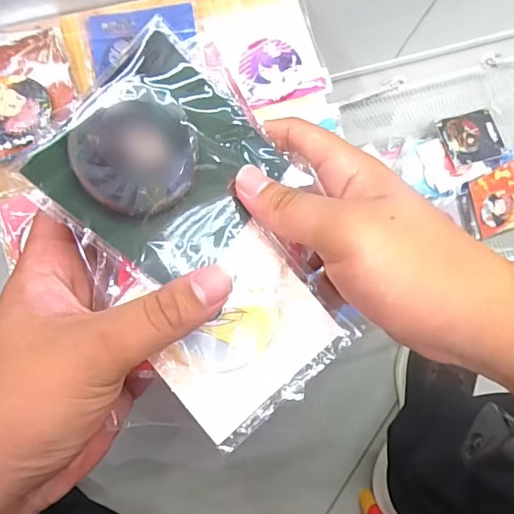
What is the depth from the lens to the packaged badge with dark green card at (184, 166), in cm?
22.2
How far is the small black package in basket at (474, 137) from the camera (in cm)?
69.7
